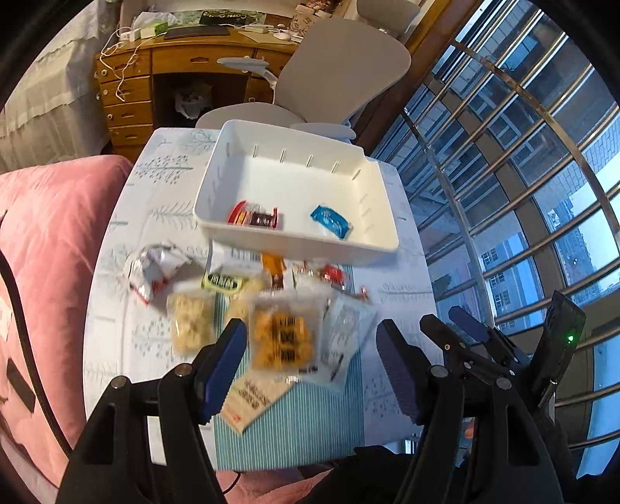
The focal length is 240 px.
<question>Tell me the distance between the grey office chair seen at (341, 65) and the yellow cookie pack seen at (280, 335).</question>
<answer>about 843 millimetres</answer>
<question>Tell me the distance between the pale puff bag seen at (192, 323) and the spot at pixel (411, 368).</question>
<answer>about 273 millimetres</answer>
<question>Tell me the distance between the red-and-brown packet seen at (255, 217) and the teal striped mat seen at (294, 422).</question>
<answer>about 322 millimetres</answer>
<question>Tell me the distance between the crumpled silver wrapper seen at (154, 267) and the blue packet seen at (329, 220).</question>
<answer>about 298 millimetres</answer>
